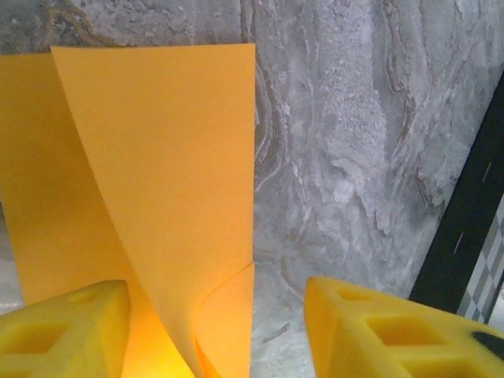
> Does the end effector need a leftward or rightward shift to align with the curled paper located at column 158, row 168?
left
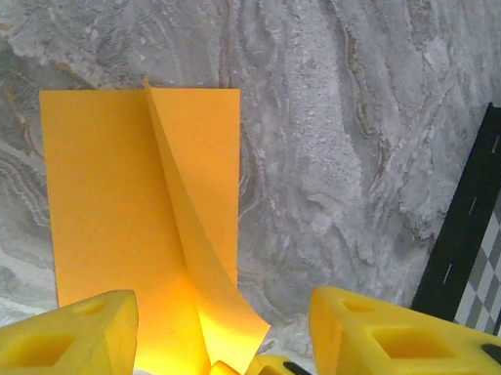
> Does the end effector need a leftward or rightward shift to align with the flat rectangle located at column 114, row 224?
left
